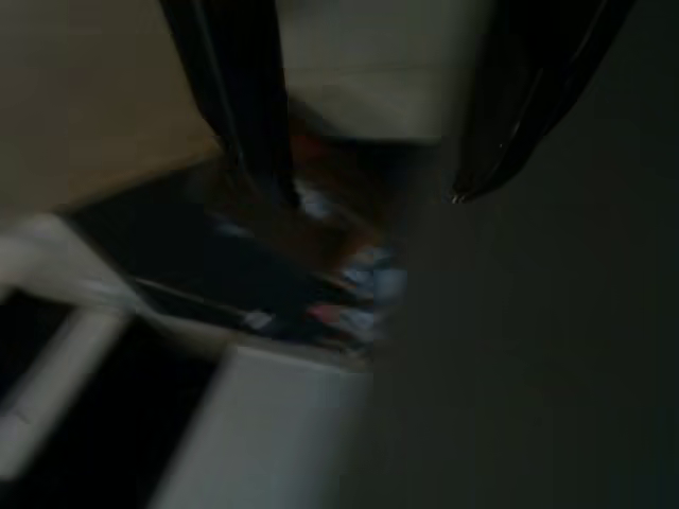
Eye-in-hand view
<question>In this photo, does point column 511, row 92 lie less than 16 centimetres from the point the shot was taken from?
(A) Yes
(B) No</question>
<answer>(A) Yes</answer>
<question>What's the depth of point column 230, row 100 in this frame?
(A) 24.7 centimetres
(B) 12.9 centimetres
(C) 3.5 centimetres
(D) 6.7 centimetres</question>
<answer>(D) 6.7 centimetres</answer>
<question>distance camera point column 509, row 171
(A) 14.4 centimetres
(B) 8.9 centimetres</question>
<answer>(B) 8.9 centimetres</answer>
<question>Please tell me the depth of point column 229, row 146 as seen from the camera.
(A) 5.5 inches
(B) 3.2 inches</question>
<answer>(B) 3.2 inches</answer>
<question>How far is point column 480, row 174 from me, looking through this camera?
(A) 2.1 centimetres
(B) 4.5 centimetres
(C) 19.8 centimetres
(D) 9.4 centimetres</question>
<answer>(D) 9.4 centimetres</answer>
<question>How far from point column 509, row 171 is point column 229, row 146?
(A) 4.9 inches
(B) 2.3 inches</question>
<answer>(B) 2.3 inches</answer>
